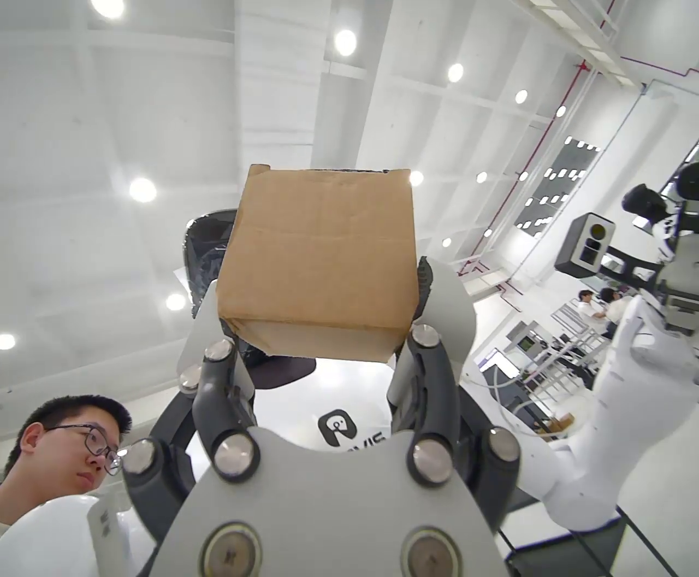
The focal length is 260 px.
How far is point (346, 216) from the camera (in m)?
0.118
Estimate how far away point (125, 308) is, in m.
3.783
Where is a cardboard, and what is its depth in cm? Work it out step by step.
Pixel: (319, 273)
Opposite edges: (223, 260), (416, 266)
Size in the image = √((416 - 223)² + (266 - 260)²) = 193 px
Real size ≈ 7.8 cm
Depth = focal length × real size / size in the image = 260 × 7.8 / 193 = 10.5 cm
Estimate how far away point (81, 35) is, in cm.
223.3
